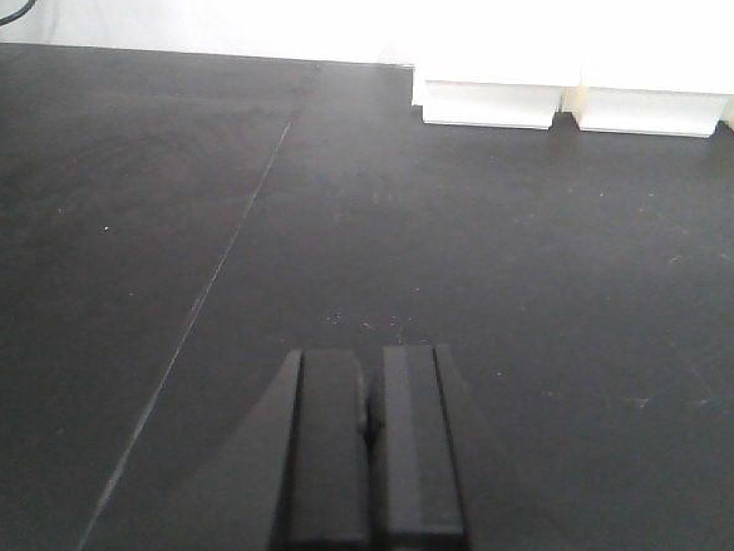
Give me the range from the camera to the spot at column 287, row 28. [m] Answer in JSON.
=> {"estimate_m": 0.79}
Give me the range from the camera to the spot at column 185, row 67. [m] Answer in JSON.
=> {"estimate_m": 0.75}
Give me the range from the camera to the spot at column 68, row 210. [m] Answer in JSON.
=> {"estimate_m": 0.47}
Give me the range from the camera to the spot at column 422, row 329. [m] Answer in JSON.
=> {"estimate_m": 0.37}
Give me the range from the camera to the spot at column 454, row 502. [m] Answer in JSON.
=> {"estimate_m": 0.08}
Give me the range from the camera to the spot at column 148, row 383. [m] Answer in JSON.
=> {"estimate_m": 0.33}
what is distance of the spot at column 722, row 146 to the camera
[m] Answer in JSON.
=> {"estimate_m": 0.60}
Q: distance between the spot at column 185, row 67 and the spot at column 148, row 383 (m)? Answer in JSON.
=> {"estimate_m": 0.54}
